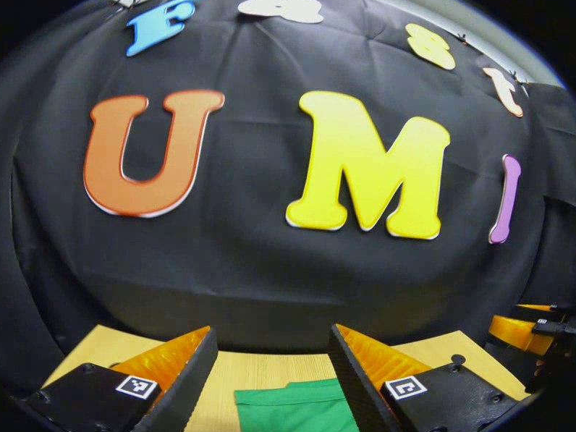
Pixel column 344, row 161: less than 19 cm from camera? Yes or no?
No

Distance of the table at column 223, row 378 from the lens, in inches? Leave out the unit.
12.9

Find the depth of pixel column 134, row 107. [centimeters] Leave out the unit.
32.8

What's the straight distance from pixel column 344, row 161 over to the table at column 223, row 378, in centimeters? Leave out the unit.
51.2

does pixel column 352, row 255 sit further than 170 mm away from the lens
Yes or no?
Yes

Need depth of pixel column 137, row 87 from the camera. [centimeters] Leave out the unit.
32.5

